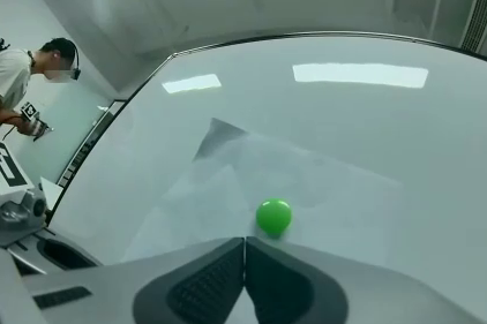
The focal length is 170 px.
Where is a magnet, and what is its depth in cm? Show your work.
Position in the image: (274, 216)
Opposite edges: (261, 228), (286, 203)
Span in pixels = sqrt((286 - 261)^2 + (228 - 203)^2) = 35 px
Real span ≈ 3.0 cm
Distance = focal length * real span / span in pixels = 170 * 3.0 / 35 = 14.6 cm
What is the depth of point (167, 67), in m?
0.437
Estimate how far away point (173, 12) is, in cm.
182.6
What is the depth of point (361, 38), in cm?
25.4
